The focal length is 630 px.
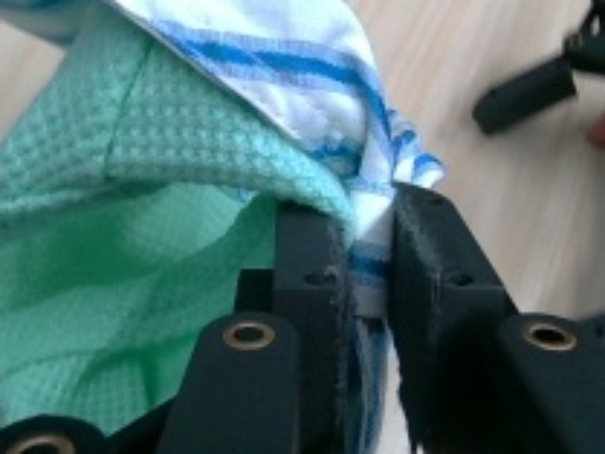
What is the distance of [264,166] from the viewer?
9.6cm

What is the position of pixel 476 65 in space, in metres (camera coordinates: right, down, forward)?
(0.081, -0.076, 0.290)

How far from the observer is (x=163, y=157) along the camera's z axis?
0.096 meters

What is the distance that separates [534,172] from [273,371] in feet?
0.745

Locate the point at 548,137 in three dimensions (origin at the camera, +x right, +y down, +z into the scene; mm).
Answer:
(109, -40, 276)

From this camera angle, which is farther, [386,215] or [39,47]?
[39,47]

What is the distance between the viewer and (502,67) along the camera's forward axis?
29.2 cm

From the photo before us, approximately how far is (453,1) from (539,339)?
0.902 ft

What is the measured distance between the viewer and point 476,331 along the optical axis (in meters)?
0.076

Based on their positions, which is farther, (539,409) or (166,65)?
(166,65)

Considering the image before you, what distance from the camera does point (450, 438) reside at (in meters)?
0.080

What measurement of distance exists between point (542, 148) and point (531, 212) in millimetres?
36

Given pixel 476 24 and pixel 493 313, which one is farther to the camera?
pixel 476 24

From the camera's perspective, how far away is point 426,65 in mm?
284

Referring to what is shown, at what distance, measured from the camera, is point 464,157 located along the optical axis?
0.260m

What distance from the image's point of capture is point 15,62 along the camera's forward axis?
0.241 m
